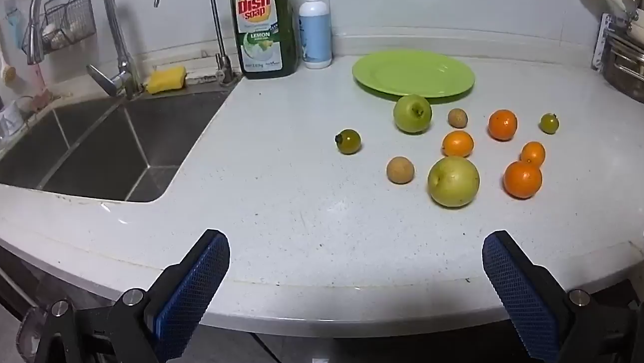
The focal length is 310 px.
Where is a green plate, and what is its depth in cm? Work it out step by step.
Pixel: (430, 75)
Edges: (353, 67), (474, 78)
Size in pixels = sqrt((474 - 353)^2 + (78 - 67)^2) = 121 px
Actual size ≈ 22.1 cm
Depth = focal length * actual size / size in pixels = 310 * 22.1 / 121 = 56.6 cm
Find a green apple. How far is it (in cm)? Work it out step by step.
Pixel: (452, 181)
Edges: (453, 156), (453, 207)
Size in pixels = 207 - 156 = 51 px
Actual size ≈ 4.8 cm
Depth = focal length * actual size / size in pixels = 310 * 4.8 / 51 = 29.2 cm
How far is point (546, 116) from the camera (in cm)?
39.1
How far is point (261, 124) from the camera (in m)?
0.43
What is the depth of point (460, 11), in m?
0.62
